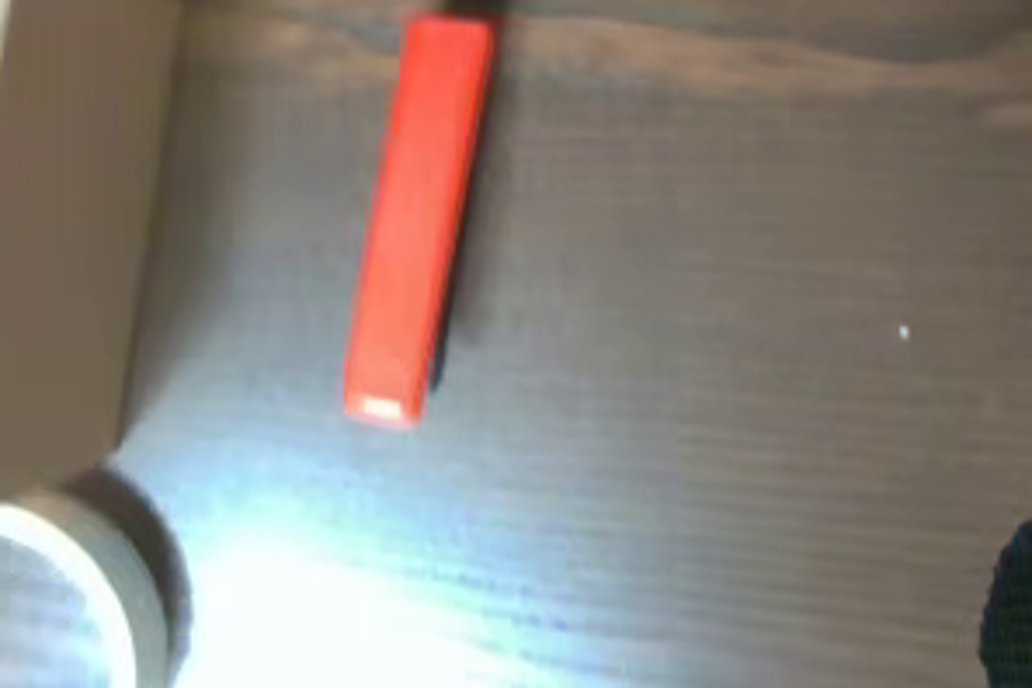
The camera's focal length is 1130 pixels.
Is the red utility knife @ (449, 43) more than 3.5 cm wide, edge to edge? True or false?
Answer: false
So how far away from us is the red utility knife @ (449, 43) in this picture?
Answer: It's 28.4 cm away.
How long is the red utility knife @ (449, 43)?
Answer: My estimate is 10.4 cm.
